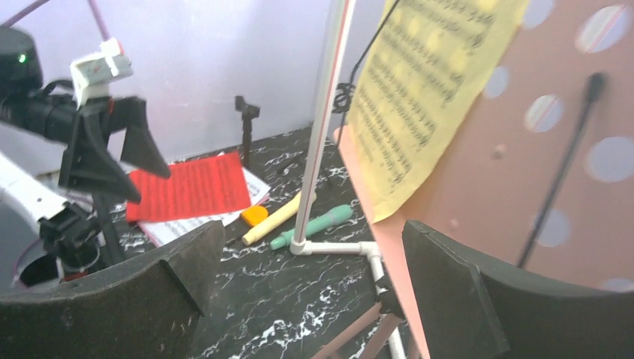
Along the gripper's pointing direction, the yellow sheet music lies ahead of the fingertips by 16.8 centimetres.
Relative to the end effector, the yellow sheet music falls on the right.
